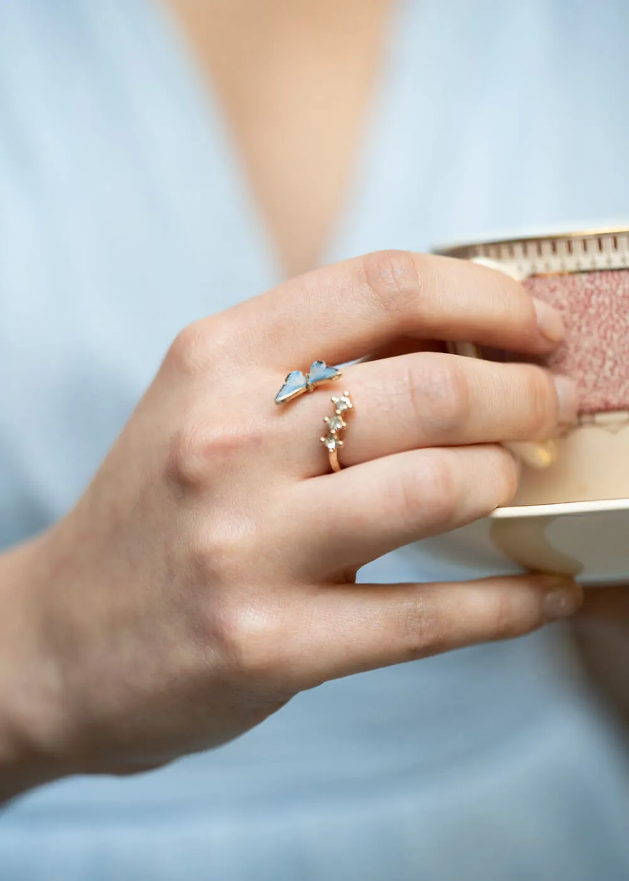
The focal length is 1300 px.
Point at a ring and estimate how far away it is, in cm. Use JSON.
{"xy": [336, 428], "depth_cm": 25.2}
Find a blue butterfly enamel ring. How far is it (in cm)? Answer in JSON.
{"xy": [306, 381], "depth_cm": 25.5}
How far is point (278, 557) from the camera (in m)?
0.258
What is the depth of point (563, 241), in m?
0.267
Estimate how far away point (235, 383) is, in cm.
26.8
